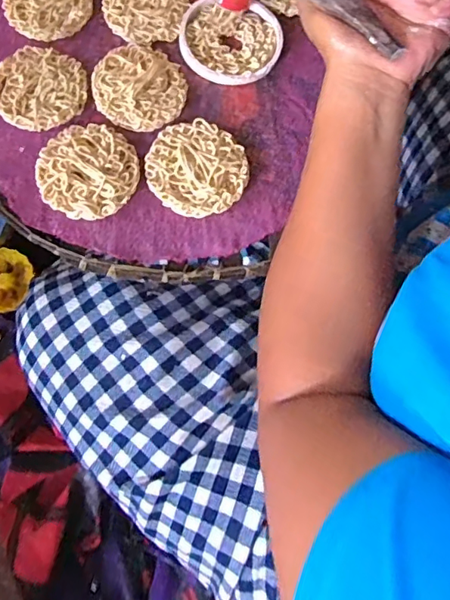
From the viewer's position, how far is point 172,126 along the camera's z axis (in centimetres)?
38.0

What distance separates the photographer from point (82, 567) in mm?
541

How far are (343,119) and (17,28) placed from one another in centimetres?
27.5

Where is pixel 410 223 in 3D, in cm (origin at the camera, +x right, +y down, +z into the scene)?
(16.9, -8.2, 50.6)

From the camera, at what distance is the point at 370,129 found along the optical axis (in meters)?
0.322

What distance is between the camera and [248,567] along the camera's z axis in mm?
427

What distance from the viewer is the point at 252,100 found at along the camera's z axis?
0.401 meters

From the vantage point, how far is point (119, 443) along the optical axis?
16.37 inches

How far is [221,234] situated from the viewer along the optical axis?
0.375 m

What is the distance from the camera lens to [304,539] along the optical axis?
269mm

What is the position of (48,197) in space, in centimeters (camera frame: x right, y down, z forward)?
(-13.0, -7.7, 35.0)

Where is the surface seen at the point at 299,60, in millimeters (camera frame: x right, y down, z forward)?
(64, -209, 412)

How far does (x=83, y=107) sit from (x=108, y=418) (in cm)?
24.0

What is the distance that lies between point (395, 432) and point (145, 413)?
7.40 inches

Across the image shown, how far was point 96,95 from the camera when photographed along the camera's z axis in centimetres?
37.0
